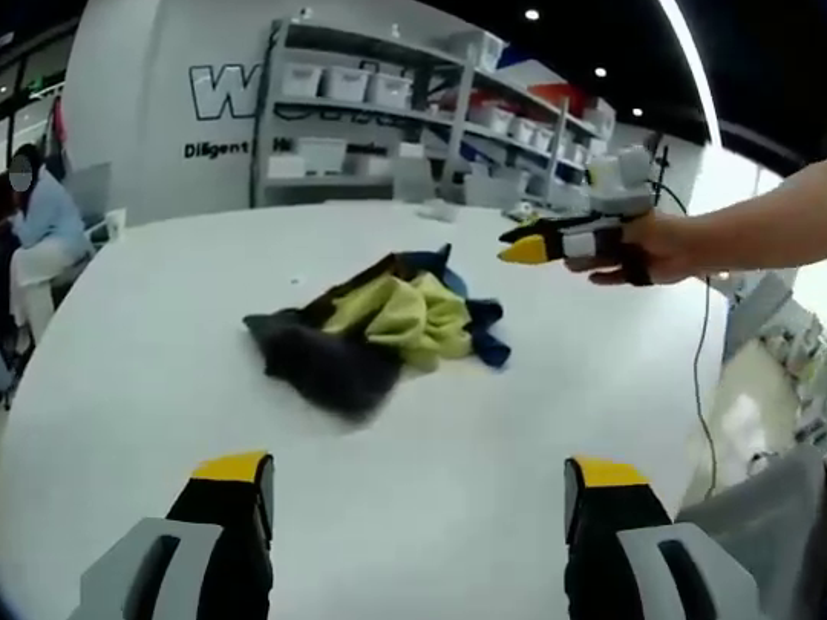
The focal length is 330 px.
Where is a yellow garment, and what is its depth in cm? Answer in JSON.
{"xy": [421, 317], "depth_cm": 35.6}
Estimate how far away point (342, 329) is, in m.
0.356
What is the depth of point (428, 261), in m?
0.463
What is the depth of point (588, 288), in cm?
73.6
